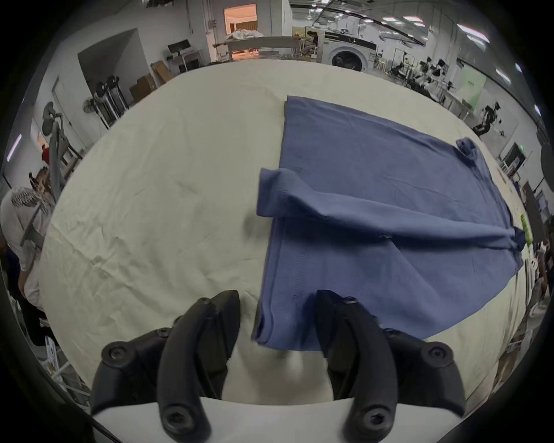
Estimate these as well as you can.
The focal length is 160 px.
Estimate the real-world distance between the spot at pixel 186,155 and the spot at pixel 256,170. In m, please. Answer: 0.098 m.
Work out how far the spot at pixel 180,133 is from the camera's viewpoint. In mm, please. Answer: 199 mm.
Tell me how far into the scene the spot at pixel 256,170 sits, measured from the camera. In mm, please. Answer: 159 mm.
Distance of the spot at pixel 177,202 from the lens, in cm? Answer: 14.4 cm.
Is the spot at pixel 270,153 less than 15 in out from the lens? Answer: Yep.
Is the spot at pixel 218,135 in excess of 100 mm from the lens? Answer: Yep.
